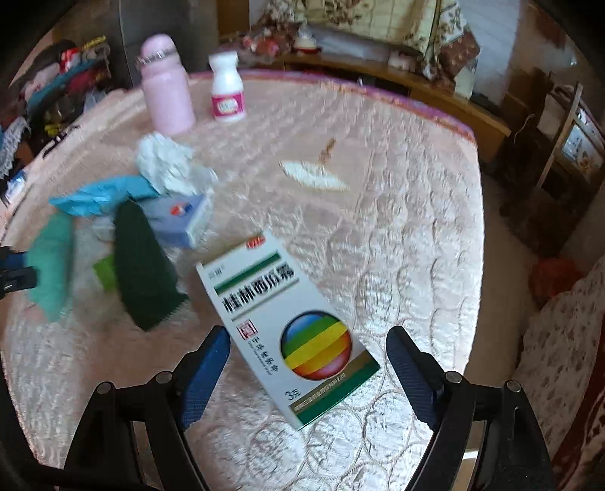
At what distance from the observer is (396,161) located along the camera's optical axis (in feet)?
0.769

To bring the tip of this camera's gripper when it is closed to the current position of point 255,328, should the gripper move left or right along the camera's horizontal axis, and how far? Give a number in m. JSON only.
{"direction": "left", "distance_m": 0.024}

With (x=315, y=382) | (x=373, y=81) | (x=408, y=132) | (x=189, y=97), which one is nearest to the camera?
(x=315, y=382)

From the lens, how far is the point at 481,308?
0.623 m

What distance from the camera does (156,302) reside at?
116mm

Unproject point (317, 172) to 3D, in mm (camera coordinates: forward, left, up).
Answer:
(213, -12, 93)

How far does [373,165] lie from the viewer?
0.225 metres

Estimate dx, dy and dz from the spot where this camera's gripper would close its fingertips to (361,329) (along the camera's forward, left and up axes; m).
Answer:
(0.007, -0.033, -0.001)

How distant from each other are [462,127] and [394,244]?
42.9 centimetres

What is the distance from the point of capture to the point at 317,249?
0.165m

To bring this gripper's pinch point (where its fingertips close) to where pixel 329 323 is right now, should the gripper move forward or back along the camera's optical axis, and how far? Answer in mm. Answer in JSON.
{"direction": "back", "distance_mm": 21}

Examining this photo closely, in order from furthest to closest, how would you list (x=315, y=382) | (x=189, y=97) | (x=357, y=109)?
(x=357, y=109)
(x=189, y=97)
(x=315, y=382)

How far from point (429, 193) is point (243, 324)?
0.214 meters

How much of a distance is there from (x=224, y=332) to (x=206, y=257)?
7.4 cm

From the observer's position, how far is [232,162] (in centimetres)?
21.9

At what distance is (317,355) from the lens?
10.1cm

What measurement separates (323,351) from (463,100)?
4.421 ft

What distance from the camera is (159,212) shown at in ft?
0.501

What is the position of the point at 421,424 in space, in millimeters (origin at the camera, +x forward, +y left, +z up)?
(104, -70, -94)

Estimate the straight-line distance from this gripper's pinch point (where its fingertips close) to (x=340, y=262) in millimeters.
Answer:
56

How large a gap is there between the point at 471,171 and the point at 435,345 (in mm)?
268

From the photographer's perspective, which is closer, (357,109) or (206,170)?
(206,170)

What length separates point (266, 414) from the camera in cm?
10.9

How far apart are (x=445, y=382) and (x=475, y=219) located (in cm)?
20.7

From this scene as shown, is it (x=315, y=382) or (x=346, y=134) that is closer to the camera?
(x=315, y=382)

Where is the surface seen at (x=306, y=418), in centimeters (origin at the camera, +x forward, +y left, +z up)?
(8.6, 0.0, -6.5)

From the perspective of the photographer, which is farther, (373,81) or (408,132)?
(373,81)
